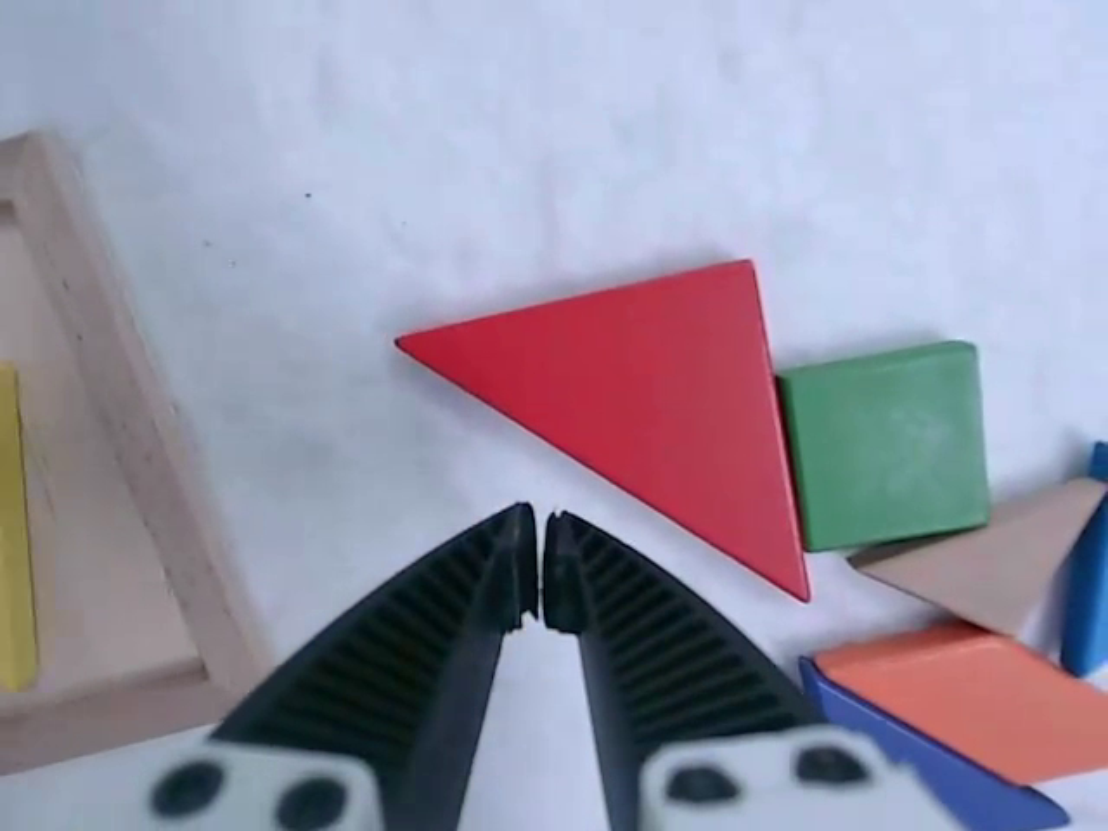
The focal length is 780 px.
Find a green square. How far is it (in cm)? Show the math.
Location: (883, 444)
Endpoints: (792, 462), (982, 432)
Span in pixels = √((982 - 792)² + (462 - 432)²) = 192 px
True span ≈ 3.7 cm
Distance = focal length · true span / span in pixels = 780 · 3.7 / 192 = 15.0 cm
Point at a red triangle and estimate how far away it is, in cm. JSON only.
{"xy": [641, 390], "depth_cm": 15.8}
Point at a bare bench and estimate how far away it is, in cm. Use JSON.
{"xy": [521, 104], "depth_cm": 15.5}
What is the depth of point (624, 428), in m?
0.159
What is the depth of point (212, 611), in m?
0.176
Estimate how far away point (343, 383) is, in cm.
16.8
